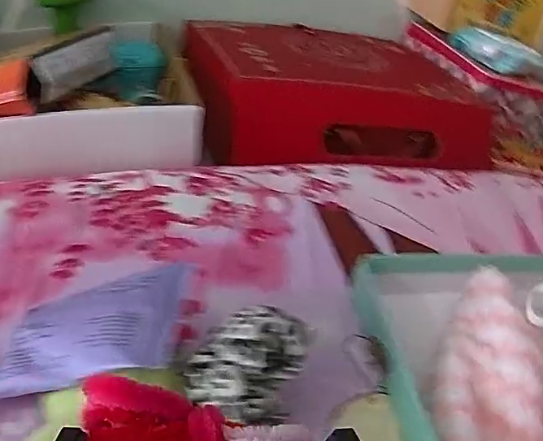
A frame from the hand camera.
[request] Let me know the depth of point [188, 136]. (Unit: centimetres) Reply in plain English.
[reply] Relative to the camera, point [188, 136] sits at a depth of 40.2 centimetres.
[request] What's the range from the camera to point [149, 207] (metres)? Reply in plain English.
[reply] The z-distance from the camera to point [149, 207] is 0.331 metres.
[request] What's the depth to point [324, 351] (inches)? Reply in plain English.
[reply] The distance between the lens and point [324, 351] is 10.1 inches.
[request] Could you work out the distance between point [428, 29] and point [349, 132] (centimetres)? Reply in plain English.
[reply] A straight line from point [428, 29] to point [349, 132] would be 31.5 centimetres long.
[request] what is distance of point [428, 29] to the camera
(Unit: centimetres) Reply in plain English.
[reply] From the lens, point [428, 29] is about 68.8 centimetres away.
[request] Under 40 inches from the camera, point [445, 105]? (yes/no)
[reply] Yes
